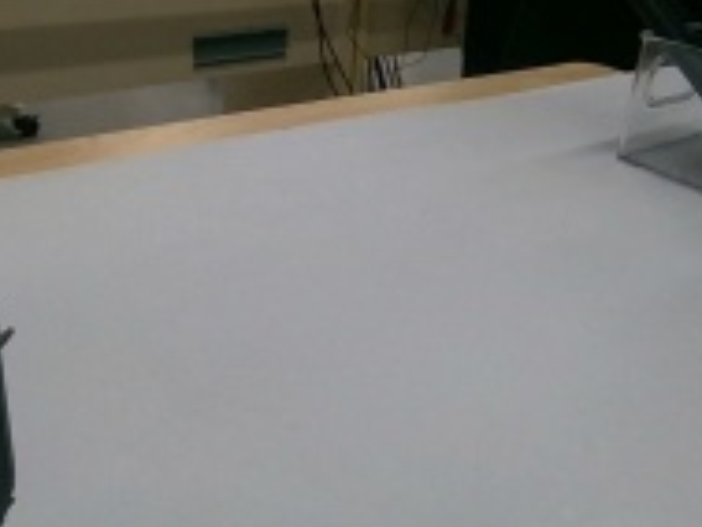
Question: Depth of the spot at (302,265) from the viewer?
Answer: 353 millimetres

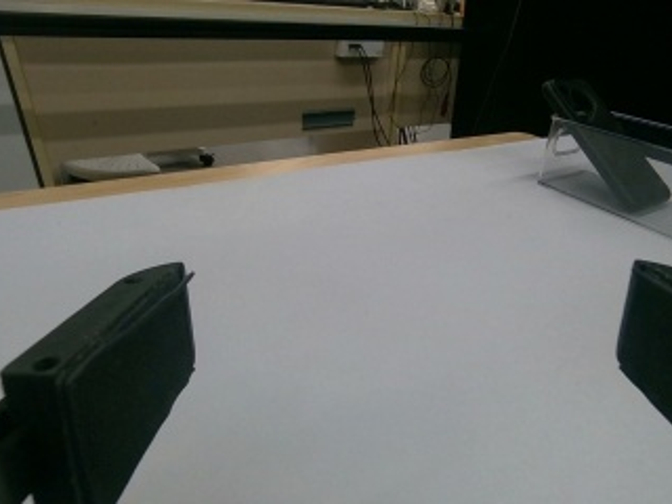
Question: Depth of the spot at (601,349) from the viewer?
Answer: 256 millimetres

